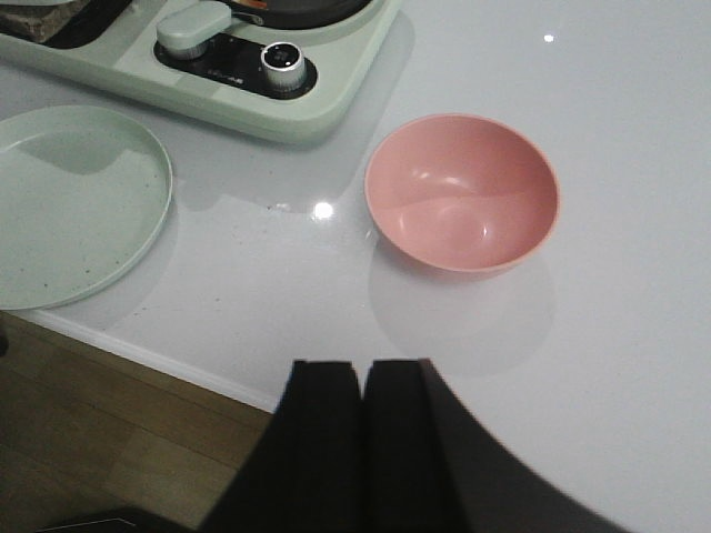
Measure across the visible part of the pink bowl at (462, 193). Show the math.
Actual size: about 13.2 cm
Opposite edges: (367, 172), (557, 214)
Size in pixels = sqrt((557 - 367)^2 + (214 - 172)^2) = 195 px
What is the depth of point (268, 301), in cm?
39.8
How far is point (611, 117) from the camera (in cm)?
49.7
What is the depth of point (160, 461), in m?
1.08
